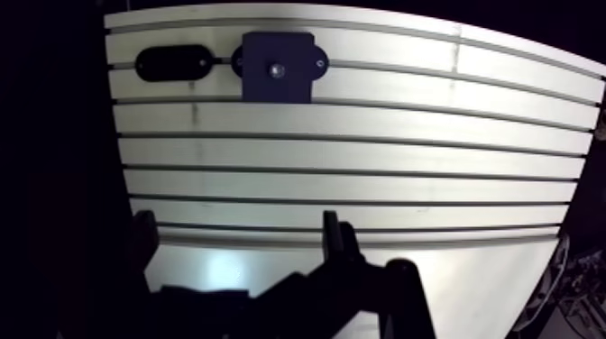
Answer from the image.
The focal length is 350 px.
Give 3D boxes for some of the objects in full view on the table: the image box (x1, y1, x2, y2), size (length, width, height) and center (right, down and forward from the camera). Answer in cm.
1. black oval plate: [135, 45, 215, 82], [10.6, 4.4, 1.8], [-16.1, -13.6, 40.1] cm

